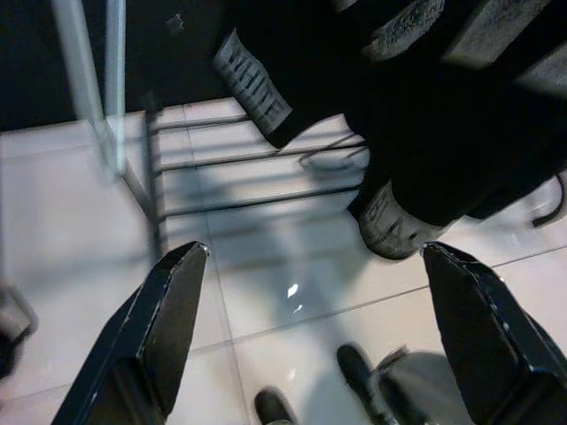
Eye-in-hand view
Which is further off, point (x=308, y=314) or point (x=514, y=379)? Point (x=308, y=314)
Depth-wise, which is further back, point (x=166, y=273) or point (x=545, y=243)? Point (x=545, y=243)
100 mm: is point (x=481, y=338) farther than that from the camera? No
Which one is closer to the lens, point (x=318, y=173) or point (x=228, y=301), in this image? Point (x=228, y=301)
